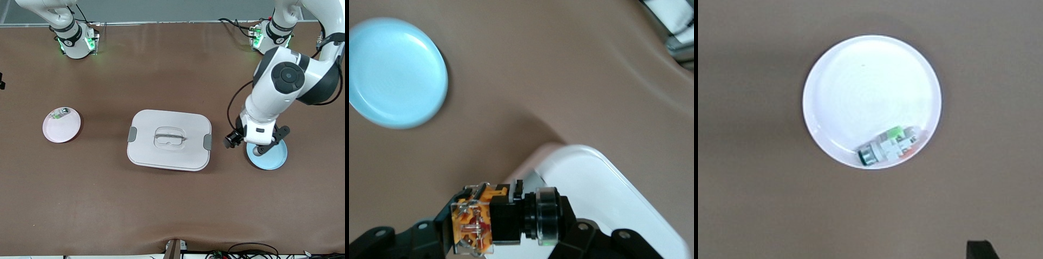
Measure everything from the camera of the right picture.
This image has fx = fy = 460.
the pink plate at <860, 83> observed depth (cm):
62.1
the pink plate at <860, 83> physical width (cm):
18.8
